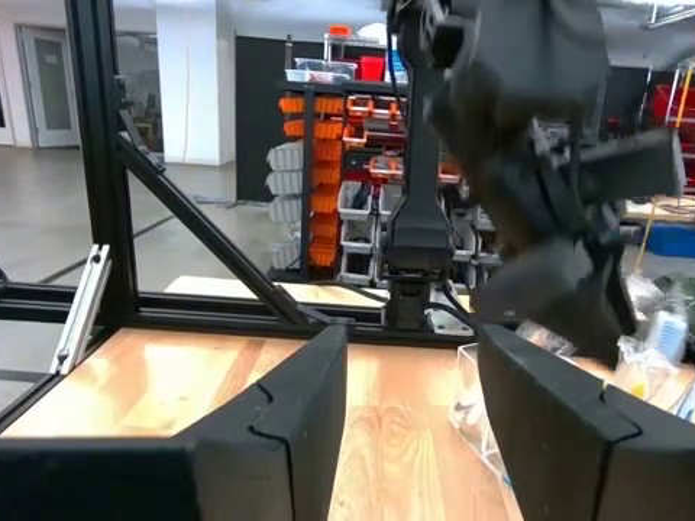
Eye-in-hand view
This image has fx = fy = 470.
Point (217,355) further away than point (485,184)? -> Yes.
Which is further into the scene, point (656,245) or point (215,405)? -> Point (656,245).
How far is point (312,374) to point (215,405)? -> About 16.2 inches.
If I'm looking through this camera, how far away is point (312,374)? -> About 3.1 inches.
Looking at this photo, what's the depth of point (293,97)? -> About 100.6 inches.
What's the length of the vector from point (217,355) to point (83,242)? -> About 126.0 inches.
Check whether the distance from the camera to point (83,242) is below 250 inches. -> Yes.
